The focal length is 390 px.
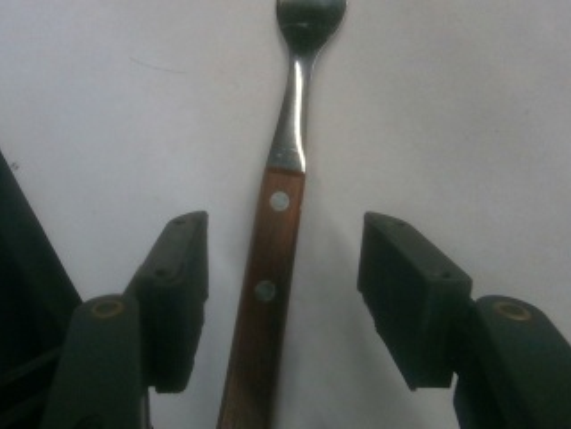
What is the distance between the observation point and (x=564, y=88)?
0.426 feet

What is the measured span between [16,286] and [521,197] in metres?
0.167

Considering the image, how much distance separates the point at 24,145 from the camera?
12.8 cm

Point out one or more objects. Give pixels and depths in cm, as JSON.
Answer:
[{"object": "fork", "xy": [279, 269], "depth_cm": 9.7}]

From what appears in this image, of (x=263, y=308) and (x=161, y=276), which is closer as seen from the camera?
(x=161, y=276)

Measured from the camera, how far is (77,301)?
12.3 cm

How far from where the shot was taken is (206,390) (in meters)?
0.119

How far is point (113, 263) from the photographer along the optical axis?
124 mm

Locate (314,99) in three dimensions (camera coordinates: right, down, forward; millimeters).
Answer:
(9, -38, 130)

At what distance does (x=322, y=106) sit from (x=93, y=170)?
0.080 metres

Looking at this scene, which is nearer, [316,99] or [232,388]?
[232,388]

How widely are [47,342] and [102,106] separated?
82 millimetres

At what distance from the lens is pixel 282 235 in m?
0.098

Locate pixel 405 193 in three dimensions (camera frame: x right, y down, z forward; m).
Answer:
(0.038, -0.007, 0.126)

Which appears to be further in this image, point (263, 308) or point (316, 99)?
point (316, 99)

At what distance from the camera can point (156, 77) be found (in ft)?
0.429

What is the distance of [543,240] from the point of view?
0.125 metres

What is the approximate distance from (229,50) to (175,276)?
92mm
